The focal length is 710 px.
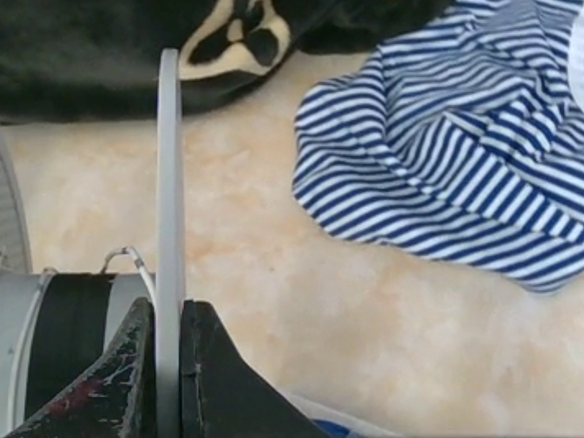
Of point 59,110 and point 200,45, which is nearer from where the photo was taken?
point 200,45

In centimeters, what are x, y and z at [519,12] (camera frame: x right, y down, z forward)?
(16.2, -15.0, 53.6)

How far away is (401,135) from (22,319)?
0.392 metres

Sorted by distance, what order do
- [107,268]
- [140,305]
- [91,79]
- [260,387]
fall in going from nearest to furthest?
[260,387] < [140,305] < [91,79] < [107,268]

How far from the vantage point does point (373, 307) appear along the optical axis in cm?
51.2

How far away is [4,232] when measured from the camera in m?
0.209

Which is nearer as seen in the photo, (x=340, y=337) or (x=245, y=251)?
(x=340, y=337)

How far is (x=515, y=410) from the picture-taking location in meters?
0.474

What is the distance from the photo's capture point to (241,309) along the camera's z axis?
52.8cm

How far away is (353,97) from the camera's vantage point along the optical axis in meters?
0.521

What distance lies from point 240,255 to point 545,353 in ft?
0.719

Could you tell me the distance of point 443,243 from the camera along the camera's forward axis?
0.483 metres

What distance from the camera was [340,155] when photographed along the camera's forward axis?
53.0 cm

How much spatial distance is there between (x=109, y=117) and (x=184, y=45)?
4.16 inches

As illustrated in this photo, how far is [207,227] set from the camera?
55.6 cm

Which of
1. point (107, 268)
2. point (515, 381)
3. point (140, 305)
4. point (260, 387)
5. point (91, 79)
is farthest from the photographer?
point (107, 268)

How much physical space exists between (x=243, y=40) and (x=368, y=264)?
18.9 centimetres

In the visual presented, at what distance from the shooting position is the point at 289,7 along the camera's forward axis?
0.541 metres

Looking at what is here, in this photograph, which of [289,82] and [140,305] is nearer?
[140,305]

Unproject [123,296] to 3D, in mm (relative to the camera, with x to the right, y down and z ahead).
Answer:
(-42, 19, 171)

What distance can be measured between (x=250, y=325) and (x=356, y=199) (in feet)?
0.394

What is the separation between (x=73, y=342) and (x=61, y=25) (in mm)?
360

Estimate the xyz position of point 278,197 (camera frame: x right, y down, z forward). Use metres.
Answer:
(-0.013, -0.017, 0.554)
